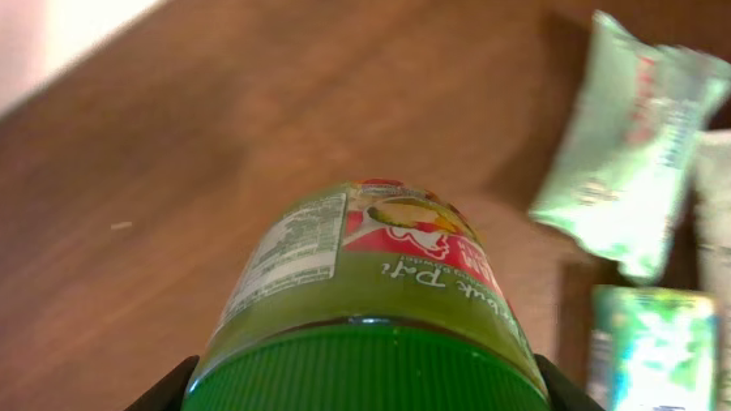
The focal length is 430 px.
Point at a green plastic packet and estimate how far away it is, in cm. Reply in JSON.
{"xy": [655, 88], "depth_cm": 21.5}
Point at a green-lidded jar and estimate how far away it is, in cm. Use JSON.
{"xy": [368, 364], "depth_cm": 5.5}
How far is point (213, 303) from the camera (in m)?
0.27
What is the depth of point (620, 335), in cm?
22.3
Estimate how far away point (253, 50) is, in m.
0.27
